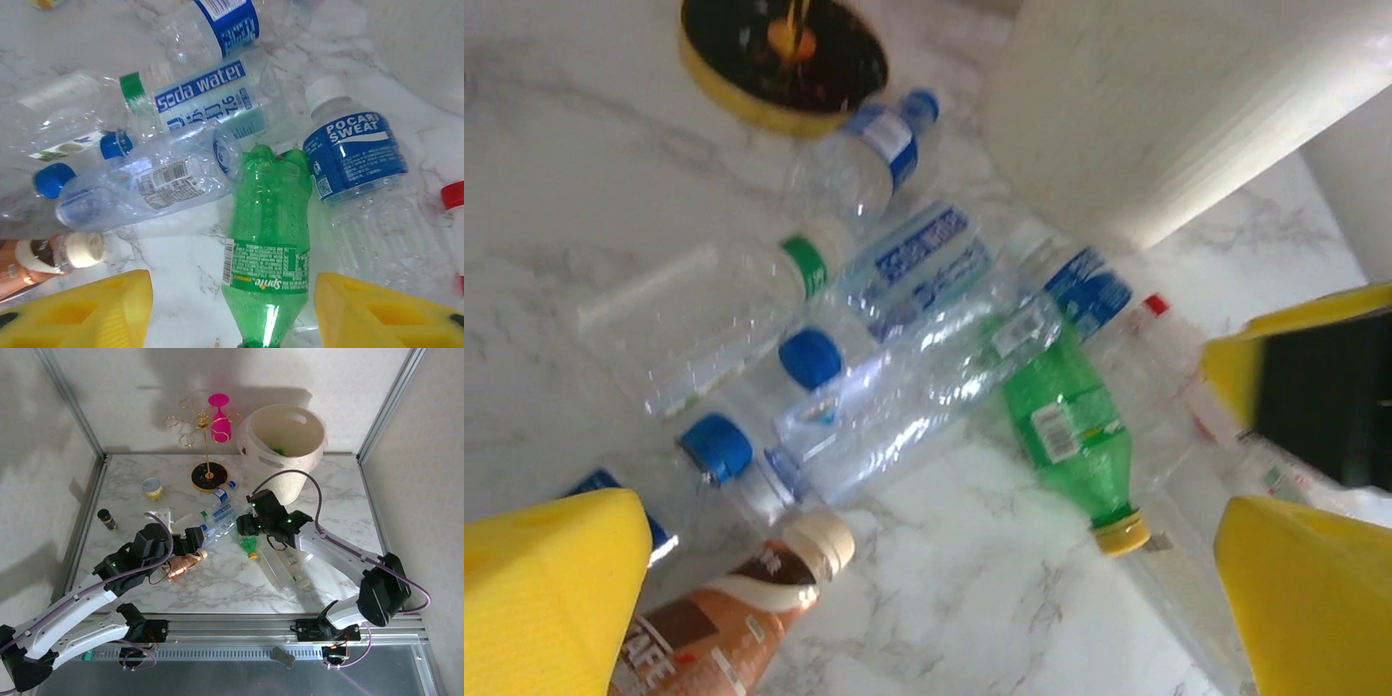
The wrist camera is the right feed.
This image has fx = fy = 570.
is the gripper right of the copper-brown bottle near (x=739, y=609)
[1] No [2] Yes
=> 2
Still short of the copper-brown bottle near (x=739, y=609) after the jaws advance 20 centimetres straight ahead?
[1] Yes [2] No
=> 2
